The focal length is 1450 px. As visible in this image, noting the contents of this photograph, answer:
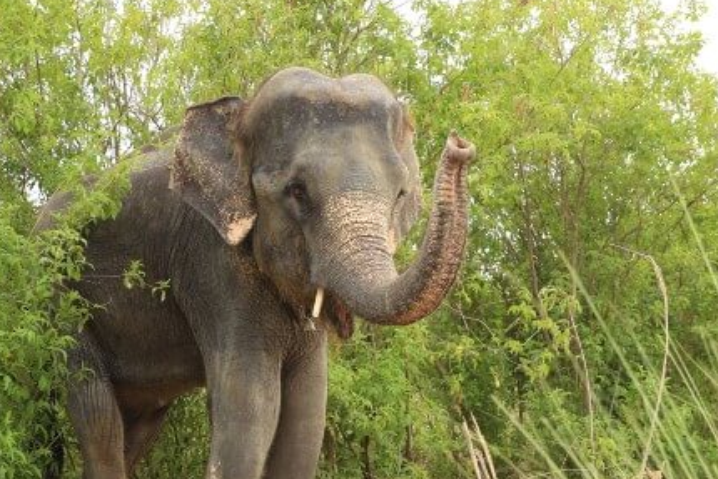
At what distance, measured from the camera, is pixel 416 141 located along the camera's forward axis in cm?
1052

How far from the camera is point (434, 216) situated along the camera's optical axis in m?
6.21

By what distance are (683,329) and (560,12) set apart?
3.03 m

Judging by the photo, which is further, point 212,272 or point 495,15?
point 495,15

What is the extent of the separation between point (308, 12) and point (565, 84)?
264 centimetres

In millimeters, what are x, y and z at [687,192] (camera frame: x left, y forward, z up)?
(-2954, 13300, 418)

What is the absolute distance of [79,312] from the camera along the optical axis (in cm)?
797

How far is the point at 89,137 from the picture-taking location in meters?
8.63

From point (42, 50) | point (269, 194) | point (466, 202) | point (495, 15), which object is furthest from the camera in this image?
point (495, 15)

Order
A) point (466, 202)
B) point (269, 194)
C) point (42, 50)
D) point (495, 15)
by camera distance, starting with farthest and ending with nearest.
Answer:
point (495, 15) > point (42, 50) > point (269, 194) > point (466, 202)

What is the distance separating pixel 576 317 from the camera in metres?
12.6

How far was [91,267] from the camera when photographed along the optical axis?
8498 mm

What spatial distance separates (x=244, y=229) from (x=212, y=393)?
898 millimetres

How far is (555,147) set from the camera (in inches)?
444

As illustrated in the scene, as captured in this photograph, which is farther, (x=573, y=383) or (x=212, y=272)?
(x=573, y=383)

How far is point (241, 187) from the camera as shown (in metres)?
7.69

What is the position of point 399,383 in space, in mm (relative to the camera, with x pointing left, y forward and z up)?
(-273, 9695, -960)

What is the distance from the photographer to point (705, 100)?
13.4m

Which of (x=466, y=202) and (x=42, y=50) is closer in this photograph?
(x=466, y=202)

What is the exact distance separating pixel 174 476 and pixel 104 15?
325 centimetres

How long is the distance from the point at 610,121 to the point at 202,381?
524cm

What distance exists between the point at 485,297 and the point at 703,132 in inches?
110

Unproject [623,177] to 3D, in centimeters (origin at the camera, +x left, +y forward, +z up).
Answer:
(-227, 1263, 53)
